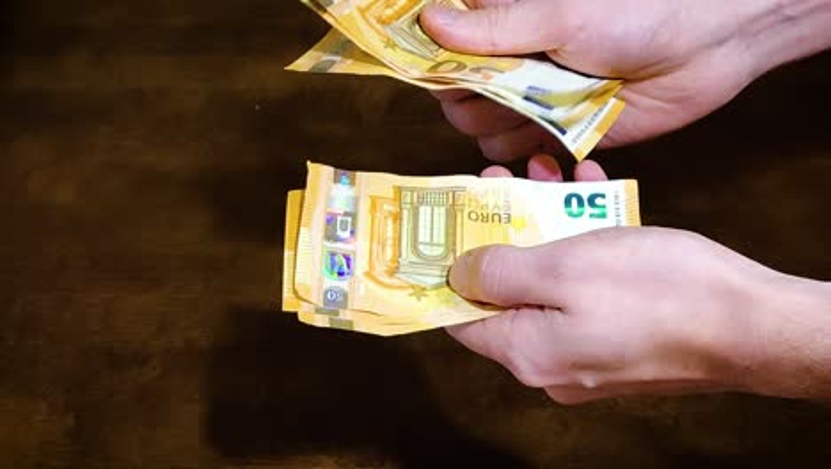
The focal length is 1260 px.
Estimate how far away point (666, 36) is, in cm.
51.8
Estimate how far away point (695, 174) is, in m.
0.65
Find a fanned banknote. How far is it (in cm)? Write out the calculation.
Location: (421, 238)
Edges: (286, 270), (634, 196)
Size in the image = √((634 − 286)² + (270 − 196)²) = 356 px
Physical size ≈ 14.8 cm
Depth = focal length × physical size ÷ size in the image = 1260 × 14.8 ÷ 356 = 52.4 cm
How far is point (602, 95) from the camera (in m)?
0.53
